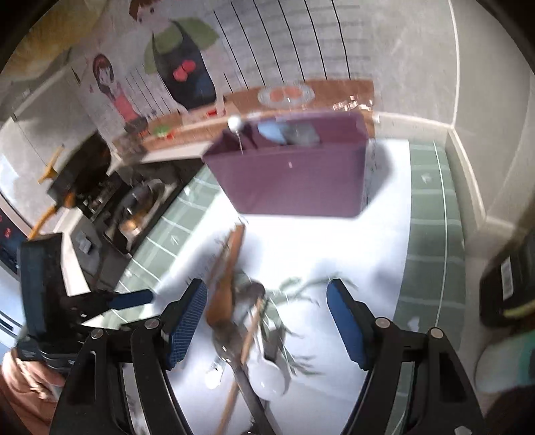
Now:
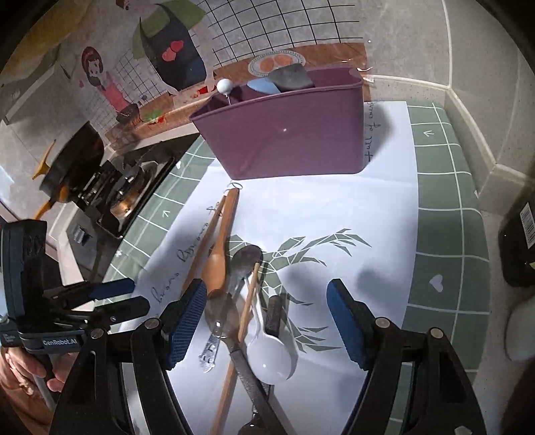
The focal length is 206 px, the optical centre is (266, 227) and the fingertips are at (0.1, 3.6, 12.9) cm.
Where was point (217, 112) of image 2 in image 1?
[227, 156]
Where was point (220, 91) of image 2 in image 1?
[231, 129]
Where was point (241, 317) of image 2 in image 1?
[244, 343]
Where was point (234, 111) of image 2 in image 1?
[243, 159]
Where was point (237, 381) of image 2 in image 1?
[239, 397]
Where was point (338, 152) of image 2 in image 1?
[338, 200]
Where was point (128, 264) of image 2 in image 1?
[138, 284]
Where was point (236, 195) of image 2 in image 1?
[243, 231]
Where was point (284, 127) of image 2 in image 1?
[289, 177]
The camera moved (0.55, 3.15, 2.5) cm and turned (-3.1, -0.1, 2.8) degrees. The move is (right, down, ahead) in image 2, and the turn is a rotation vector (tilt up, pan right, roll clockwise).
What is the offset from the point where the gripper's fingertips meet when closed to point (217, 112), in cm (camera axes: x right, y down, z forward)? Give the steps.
Match in image 1: (227, 156)
Lens distortion: too large to triangulate
Depth by eye: about 18.2 cm
Right of the camera: about -5.0 cm
Down from the camera: about -11.6 cm
Offset = (right, down, depth) - fingertips = (-5.0, -11.6, 18.2) - (0.1, 3.6, 12.9) = (-5.1, -15.2, 5.3) cm
Between the fingers? no
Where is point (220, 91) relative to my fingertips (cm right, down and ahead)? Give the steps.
Match in image 1: (231, 129)
Lens distortion: too large to triangulate
Depth by eye: about 21.6 cm
Right of the camera: about -5.9 cm
Down from the camera: about -17.3 cm
Offset = (right, down, depth) - fingertips = (-5.9, -17.3, 21.6) - (0.1, 3.6, 12.9) = (-6.0, -20.9, 8.7) cm
Between the fingers? no
